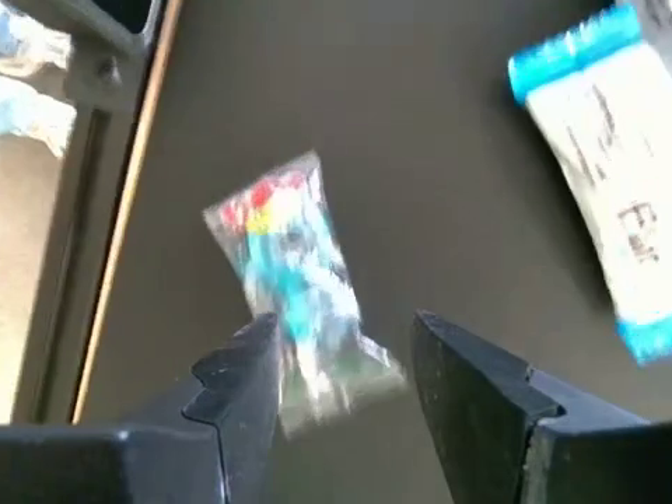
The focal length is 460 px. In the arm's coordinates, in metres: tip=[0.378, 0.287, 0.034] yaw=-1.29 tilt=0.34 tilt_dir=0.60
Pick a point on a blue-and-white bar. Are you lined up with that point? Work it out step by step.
Blue-and-white bar: at (630, 210)
Spot straight below the gripper: (355, 308)
Offset right in the picture ≈ 0.076 m
Offset up in the picture ≈ 0.029 m
Picture right, in the arm's axes = (cos(yaw), sin(yaw)) = (cos(-1.29), sin(-1.29)) = (0.277, -0.961)
Picture up, in the arm's axes = (-sin(yaw), cos(yaw)) = (0.961, 0.277)
Move = offset right × picture right + offset up × picture up = 0.076 × (0.277, -0.961) + 0.029 × (0.961, 0.277) = (0.049, -0.065) m
Target = tip + move = (0.378, 0.287) + (0.049, -0.065) = (0.427, 0.222) m
Distance to move = √(0.049² + (-0.065)²) = 0.081 m
Lined up (within 0.02 m)? 0.081 ≥ 0.02, so no
